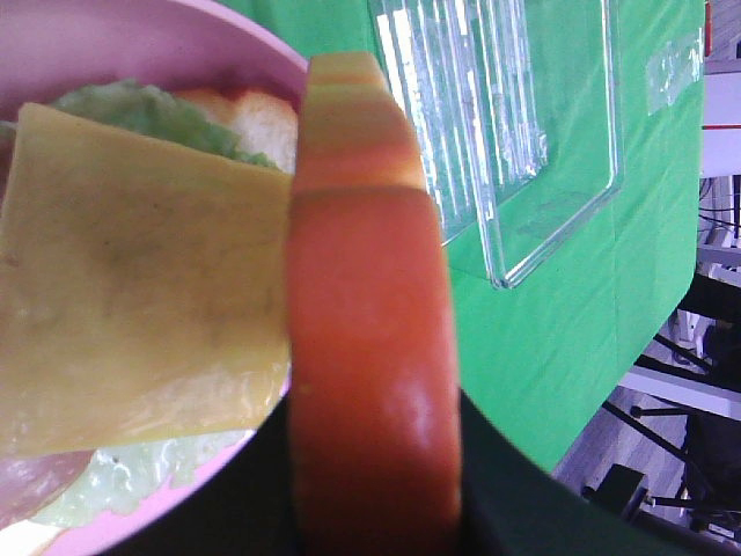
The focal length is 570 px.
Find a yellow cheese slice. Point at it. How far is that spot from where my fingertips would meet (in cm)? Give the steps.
Where the fingertips would meet: pixel (367, 402), depth ~ 12.1 cm
Yellow cheese slice: pixel (142, 298), depth ~ 15.0 cm
Forward = object depth - fingertip depth = 15.0 - 12.1 = 2.9 cm
Right of the fingertips ~ -5.9 cm
Down from the fingertips ~ -2.0 cm
Distance = sqrt(forward**2 + right**2 + down**2) = sqrt(2.9**2 + (-5.9)**2 + (-2.0)**2) = 6.9 cm
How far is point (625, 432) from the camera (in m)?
2.724
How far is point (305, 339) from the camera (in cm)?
6.2
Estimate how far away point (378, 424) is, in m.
0.063
